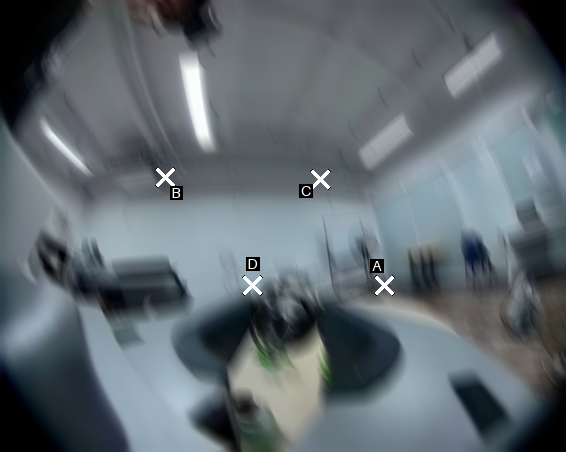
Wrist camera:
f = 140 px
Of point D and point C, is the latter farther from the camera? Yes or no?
Yes

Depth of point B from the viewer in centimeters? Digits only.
235

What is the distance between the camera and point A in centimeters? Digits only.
271

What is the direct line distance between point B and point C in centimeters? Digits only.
337

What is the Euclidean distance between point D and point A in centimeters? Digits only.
305

